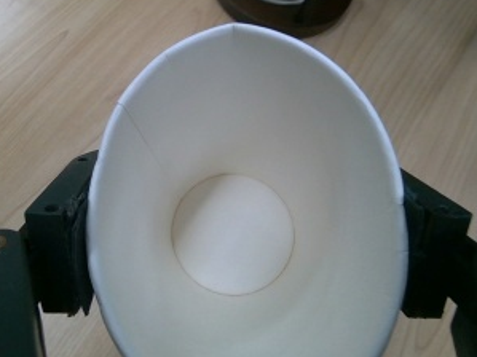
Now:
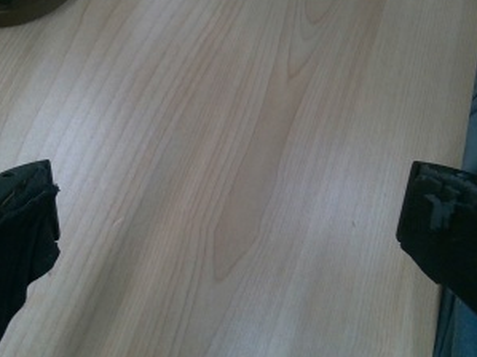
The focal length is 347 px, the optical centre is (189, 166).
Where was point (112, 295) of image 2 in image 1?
hidden
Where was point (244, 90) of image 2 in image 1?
[473, 110]
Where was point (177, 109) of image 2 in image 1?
[417, 116]
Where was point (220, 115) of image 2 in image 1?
[453, 127]
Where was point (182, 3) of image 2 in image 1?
[418, 38]
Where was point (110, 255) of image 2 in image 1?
hidden
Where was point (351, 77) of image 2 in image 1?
out of view
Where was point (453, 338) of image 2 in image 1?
out of view
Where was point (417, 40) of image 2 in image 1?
out of view
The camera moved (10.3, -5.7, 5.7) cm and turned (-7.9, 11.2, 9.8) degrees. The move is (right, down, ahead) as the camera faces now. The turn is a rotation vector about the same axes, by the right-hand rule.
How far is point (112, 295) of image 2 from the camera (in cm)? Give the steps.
In image 1: hidden, so can't triangulate
Depth by eye ≈ 16.0 cm
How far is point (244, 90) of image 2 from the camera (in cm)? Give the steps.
In image 1: (473, 110)
Lens distortion: small
With the camera's turn undone = (473, 110) rotated by (7.9, -11.2, -9.8) degrees = (367, 31)
Parallax in x = 367 − 244 = 123 px
Pixels from centre = 367 − 189 = 178 px
Depth = (focal length × move right − pixels from centre × move ahead) ÷ parallax = (347 × 10.3 − 178 × 5.7) ÷ 123 = (3574.1 − 1014.6) ÷ 123 = 2559.5 ÷ 123 = 20.8 cm
